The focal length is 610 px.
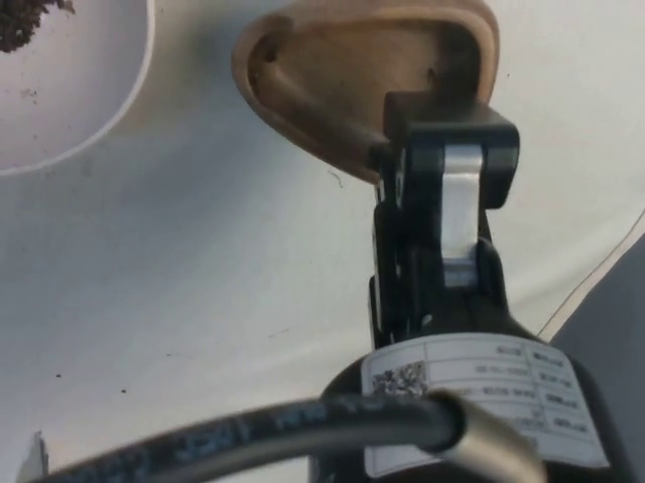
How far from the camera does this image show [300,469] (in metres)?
0.565

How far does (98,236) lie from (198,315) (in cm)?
9.0

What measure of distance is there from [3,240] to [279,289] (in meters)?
0.162

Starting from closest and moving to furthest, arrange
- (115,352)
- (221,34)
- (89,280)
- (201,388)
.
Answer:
(221,34) → (89,280) → (115,352) → (201,388)

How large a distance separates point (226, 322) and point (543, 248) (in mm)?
239

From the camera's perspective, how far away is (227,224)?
350mm

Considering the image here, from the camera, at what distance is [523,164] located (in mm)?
390

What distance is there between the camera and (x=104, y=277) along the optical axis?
34.9cm

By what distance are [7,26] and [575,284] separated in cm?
43.7

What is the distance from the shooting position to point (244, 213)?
348 millimetres

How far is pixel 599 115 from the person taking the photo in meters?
0.380

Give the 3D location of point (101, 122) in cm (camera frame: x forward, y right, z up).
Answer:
(22.3, -8.0, 4.7)

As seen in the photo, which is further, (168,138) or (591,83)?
(591,83)

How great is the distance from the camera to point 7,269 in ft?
1.067

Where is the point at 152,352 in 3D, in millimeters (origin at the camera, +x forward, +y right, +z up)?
(405, -113, -66)

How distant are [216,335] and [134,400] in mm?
80

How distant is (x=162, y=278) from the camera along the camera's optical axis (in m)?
0.363

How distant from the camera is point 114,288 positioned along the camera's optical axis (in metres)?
0.357

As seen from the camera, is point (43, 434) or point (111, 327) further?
point (43, 434)

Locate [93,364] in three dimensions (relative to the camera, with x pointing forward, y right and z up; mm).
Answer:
(395, -148, -72)

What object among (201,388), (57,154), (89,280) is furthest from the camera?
(201,388)

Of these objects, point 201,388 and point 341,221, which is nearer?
point 341,221

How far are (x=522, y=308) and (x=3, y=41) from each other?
0.411 metres
